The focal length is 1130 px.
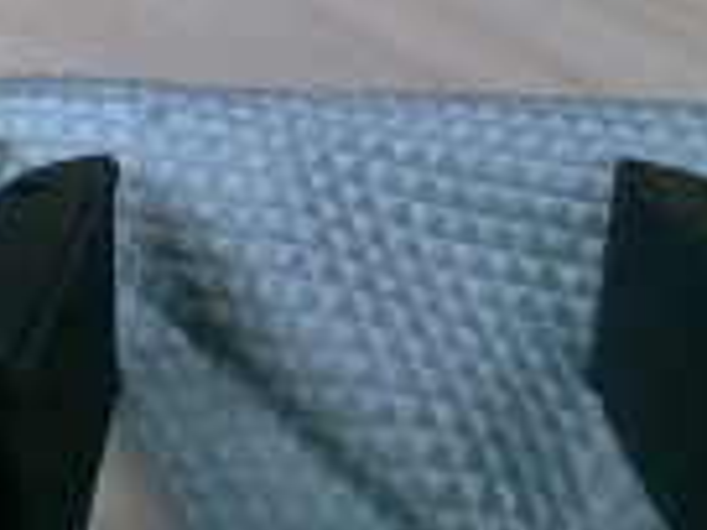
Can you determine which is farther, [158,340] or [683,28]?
[683,28]

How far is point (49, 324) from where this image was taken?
0.071m

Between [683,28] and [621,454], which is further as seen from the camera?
[683,28]

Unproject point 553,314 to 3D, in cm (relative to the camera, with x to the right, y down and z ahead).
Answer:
(1.6, 0.4, 9.7)

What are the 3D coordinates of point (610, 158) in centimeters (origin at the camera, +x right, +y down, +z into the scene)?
(2.2, -1.0, 10.1)

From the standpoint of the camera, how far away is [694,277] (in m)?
0.080

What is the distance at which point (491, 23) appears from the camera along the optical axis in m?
0.130

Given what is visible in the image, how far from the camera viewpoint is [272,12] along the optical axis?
13.1 centimetres

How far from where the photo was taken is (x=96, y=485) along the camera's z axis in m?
0.088

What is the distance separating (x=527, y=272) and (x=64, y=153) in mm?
43

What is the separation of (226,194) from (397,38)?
40mm

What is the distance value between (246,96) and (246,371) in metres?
0.025

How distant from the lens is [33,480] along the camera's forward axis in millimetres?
69

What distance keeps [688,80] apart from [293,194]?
5.2 cm

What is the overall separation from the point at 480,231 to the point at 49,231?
3.7 cm

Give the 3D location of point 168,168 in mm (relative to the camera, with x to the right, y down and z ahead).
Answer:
(-17, -9, 100)

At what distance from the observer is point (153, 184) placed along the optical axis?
10.0cm

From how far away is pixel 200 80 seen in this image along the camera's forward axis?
0.421ft

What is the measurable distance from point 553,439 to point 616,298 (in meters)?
0.012

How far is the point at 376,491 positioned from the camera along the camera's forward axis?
93 millimetres
